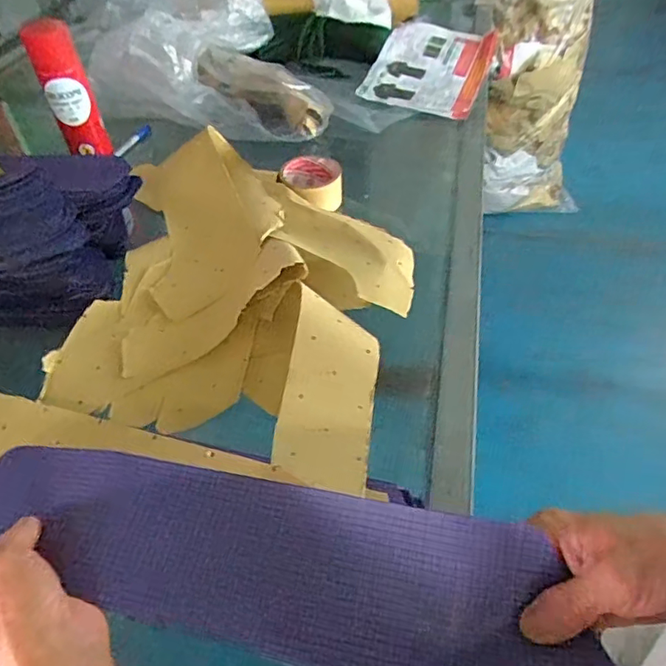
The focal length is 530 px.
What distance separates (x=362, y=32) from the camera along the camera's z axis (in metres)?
0.994

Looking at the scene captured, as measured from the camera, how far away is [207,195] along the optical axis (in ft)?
2.188

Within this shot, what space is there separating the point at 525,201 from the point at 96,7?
4.263ft

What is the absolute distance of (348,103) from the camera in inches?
35.36

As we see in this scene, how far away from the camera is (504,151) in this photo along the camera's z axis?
151.3 cm

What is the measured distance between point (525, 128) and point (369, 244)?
1.090 m

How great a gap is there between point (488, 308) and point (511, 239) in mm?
306

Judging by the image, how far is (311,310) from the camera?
54.4 centimetres

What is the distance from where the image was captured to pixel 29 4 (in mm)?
1383

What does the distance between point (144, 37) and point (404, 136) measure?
1.441ft

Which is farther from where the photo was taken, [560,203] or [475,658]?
[560,203]

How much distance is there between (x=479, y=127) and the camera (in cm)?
86.0

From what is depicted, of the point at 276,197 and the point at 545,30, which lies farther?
the point at 545,30

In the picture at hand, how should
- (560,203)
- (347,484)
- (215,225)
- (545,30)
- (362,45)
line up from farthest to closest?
(560,203), (545,30), (362,45), (215,225), (347,484)

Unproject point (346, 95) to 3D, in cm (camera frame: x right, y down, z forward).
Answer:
(2.3, -41.8, 92.3)

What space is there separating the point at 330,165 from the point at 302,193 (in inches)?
2.92

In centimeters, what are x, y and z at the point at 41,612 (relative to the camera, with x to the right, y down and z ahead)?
(-16.2, 15.6, 29.0)

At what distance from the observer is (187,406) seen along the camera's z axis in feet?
1.766

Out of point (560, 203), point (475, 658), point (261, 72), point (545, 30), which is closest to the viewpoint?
point (475, 658)

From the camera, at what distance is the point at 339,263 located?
60.5 cm

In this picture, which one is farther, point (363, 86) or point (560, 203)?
point (560, 203)

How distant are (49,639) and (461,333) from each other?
0.732 meters

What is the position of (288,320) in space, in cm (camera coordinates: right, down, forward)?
(-5.0, -1.4, 59.5)
